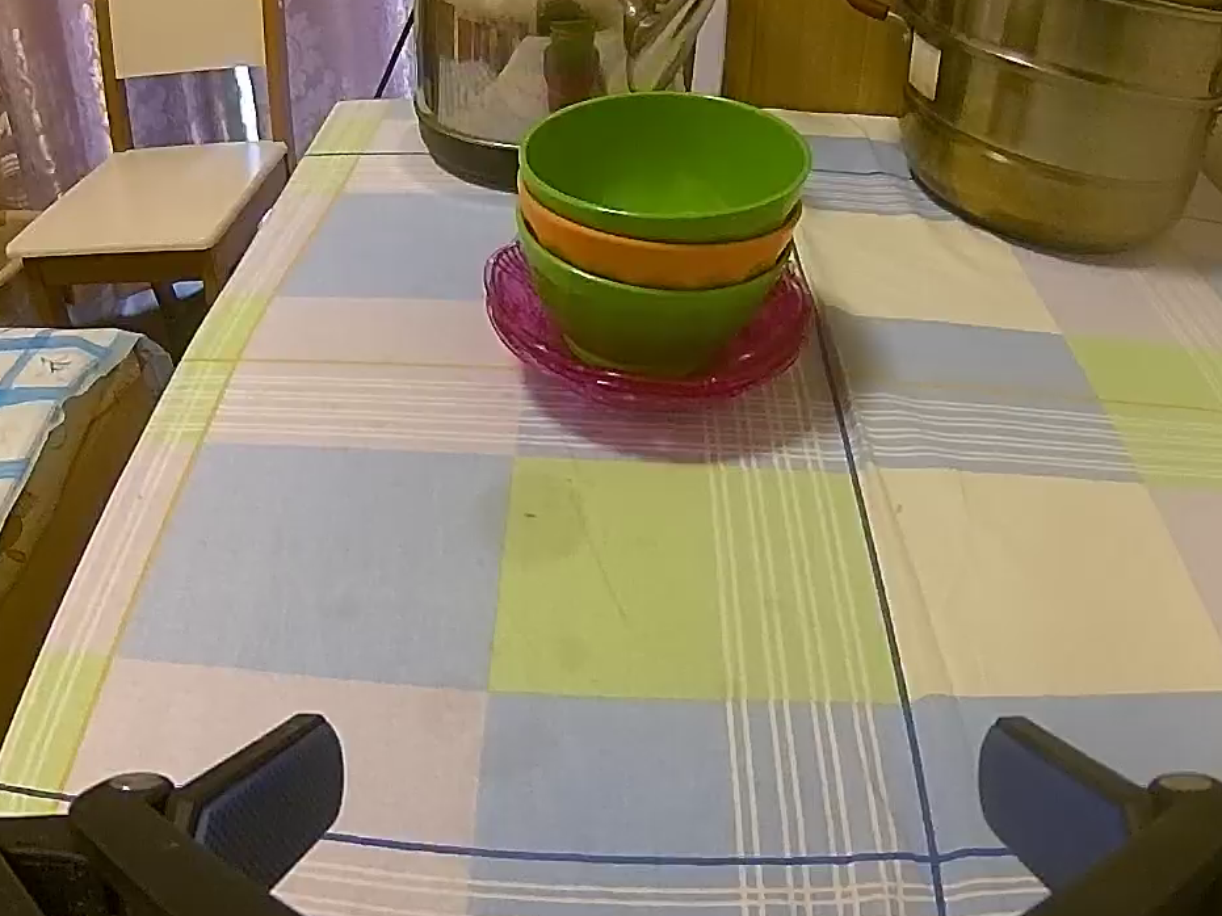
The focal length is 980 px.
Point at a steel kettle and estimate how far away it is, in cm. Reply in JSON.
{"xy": [551, 1], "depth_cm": 63.1}
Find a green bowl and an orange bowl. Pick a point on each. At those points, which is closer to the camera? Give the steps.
Green bowl: at (654, 167), depth ≈ 54.4 cm
Orange bowl: at (609, 256), depth ≈ 45.5 cm
Comparison: 45.5 < 54.4
Answer: orange bowl
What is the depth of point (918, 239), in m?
0.698
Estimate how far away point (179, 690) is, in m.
0.380
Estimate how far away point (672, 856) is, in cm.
34.4
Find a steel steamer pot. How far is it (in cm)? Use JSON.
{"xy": [1076, 19], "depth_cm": 57.0}
